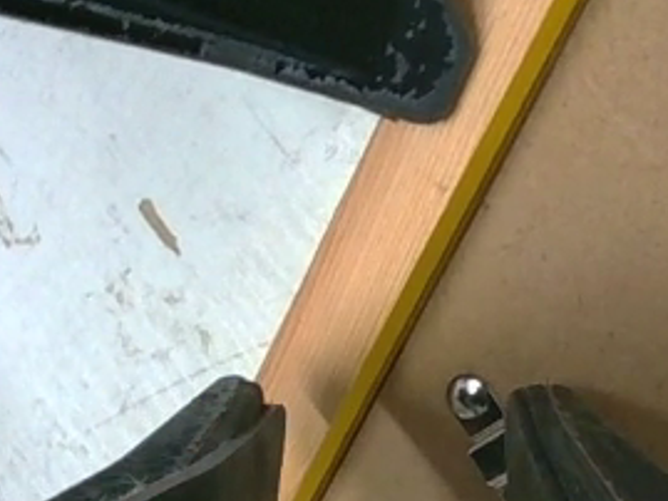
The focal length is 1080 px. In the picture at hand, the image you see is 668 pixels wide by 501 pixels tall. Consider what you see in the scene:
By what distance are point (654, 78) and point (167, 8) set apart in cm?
6.0

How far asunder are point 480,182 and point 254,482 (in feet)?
0.166

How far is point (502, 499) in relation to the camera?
0.155 meters

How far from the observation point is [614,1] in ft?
0.443

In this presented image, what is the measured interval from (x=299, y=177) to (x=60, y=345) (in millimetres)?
69

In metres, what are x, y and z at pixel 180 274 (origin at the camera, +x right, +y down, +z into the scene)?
(-0.027, 0.004, 0.198)

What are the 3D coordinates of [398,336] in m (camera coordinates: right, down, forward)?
(0.010, 0.013, 0.158)

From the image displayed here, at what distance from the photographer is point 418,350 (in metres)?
0.160

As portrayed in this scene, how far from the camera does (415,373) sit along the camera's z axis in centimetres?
16.1

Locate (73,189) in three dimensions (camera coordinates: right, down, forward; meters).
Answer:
(-0.049, -0.012, 0.210)

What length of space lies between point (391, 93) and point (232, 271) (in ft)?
0.217

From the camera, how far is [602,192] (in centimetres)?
14.0

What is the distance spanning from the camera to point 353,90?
133 mm

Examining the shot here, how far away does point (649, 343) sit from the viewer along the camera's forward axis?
0.139 metres

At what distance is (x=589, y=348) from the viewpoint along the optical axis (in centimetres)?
14.4

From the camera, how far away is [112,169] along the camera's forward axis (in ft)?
0.667
